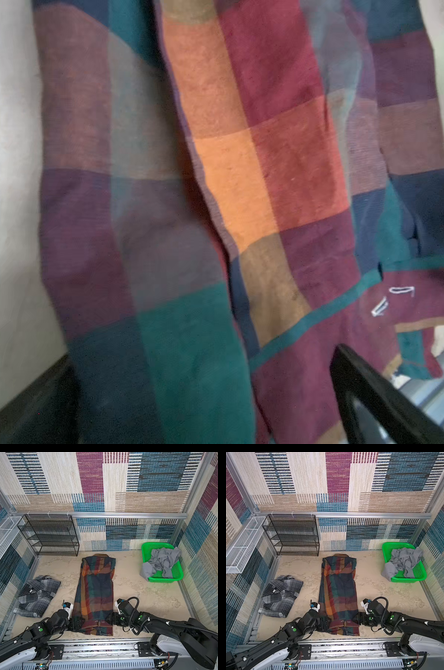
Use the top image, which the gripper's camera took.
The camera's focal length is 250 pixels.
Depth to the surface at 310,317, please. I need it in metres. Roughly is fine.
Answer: About 0.12 metres.
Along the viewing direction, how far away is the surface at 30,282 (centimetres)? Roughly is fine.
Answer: About 9 centimetres.
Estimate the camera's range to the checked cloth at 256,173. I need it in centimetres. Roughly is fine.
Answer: About 12 centimetres.
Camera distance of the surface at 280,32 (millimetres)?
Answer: About 119 millimetres.
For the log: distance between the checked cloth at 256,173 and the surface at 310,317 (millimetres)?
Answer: About 71 millimetres.
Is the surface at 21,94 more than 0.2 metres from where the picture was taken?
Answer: No.
